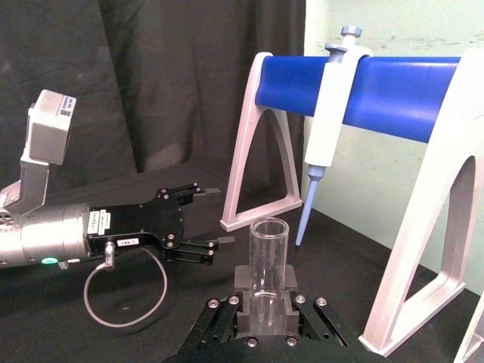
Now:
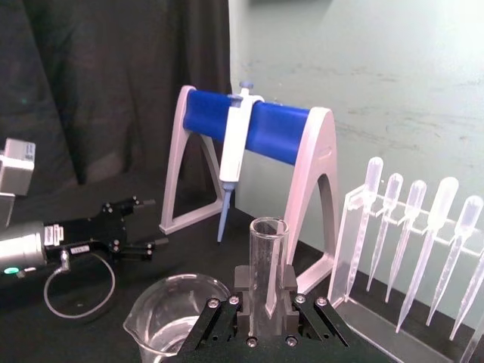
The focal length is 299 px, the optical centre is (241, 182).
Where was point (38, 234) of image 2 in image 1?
[80, 219]
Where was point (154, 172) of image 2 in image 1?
[215, 163]
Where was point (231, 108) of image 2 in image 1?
[328, 64]
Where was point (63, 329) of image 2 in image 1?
[106, 337]
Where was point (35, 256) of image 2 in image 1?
[75, 246]
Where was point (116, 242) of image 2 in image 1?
[171, 236]
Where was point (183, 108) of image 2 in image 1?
[256, 80]
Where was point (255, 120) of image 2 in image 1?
[360, 82]
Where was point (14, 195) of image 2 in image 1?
[48, 164]
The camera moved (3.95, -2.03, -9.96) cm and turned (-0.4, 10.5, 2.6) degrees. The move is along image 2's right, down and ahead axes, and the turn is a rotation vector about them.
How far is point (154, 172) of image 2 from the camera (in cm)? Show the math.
Match in image 1: (215, 163)
Lens distortion: small
With the camera's turn undone = (215, 163) rotated by (0.4, -10.5, -2.6) degrees = (157, 163)
Shift in y = 163 − 172 = -9 px, too small to triangulate
Estimated depth ≈ 85.3 cm
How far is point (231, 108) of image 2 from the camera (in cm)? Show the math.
Match in image 1: (328, 64)
Lens distortion: small
With the camera's turn undone = (328, 64) rotated by (0.4, -10.5, -2.6) degrees = (266, 63)
Shift in y = 63 − 108 = -45 px
Pixels from centre = 63 − 182 = -119 px
Depth = (focal length × move down − pixels from centre × move ahead) ÷ shift = (299 × (-2.03) − (-119) × (-9.96)) ÷ (-45) = (-606.97 − 1185.24) ÷ (-45) = -1792.21 ÷ (-45) = 39.8 cm
